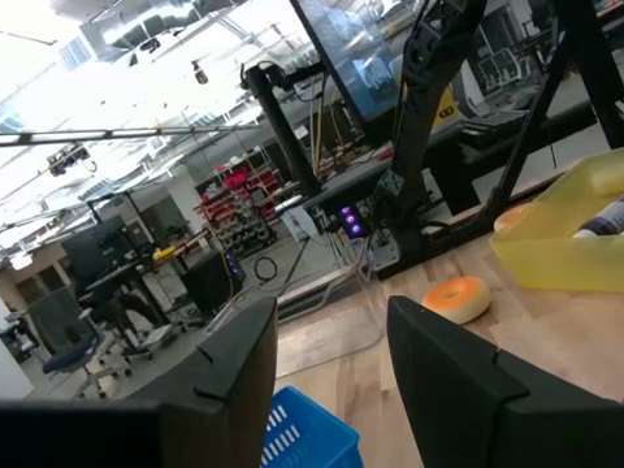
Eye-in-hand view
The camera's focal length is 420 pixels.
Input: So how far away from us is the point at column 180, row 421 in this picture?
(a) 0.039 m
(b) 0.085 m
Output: a
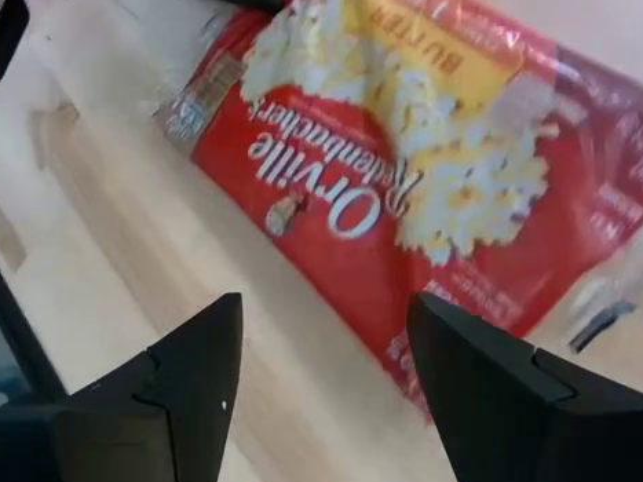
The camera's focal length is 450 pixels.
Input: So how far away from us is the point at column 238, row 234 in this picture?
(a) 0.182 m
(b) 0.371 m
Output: a
